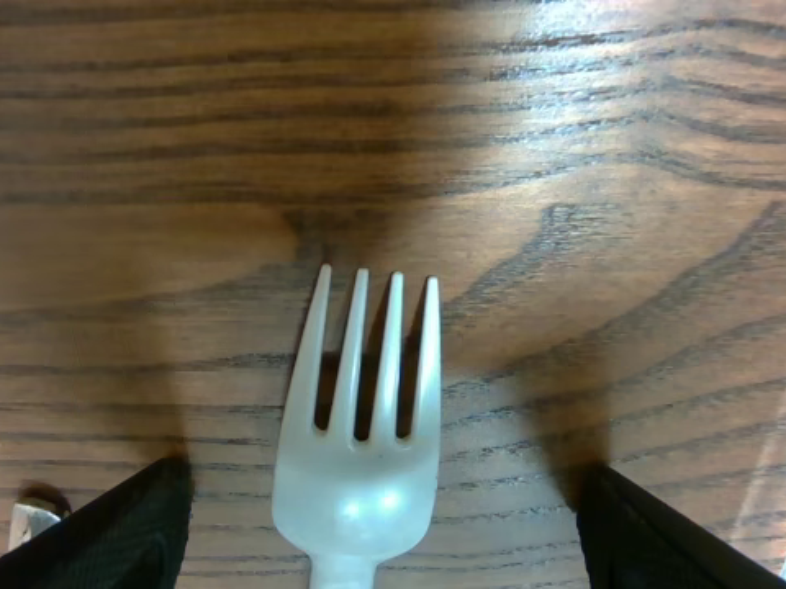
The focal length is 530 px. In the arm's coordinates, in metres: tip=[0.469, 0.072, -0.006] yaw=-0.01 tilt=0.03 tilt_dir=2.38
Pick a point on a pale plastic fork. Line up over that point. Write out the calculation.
Pale plastic fork: at (354, 493)
Spot straight below the gripper: (381, 484)
Offset right in the picture ≈ -0.004 m
Offset up in the picture ≈ 0.008 m
Picture right, in the arm's axes = (cos(yaw), sin(yaw)) = (cos(-0.01), sin(-0.01)) = (1.000, -0.010)
Picture up, in the arm's axes = (-sin(yaw), cos(yaw)) = (0.010, 1.000)
Move = offset right · picture right + offset up · picture up = -0.004 · (1.000, -0.010) + 0.008 · (0.010, 1.000) = (-0.004, 0.008) m
Target = tip + move = (0.469, 0.072) + (-0.004, 0.008) = (0.465, 0.080) m
Length of the move = √((-0.004)² + 0.008²) = 0.009 m
Already lined up (within 0.02 m)? 0.009 < 0.02, so yes
